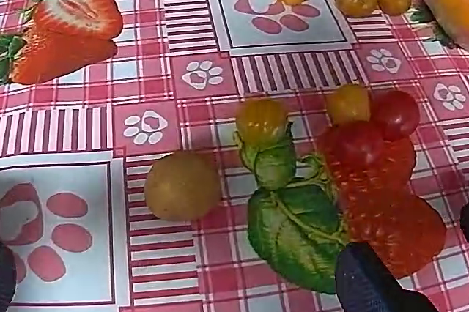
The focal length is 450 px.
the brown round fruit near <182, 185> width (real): 0.029 meters
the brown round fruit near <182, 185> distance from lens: 0.159 meters
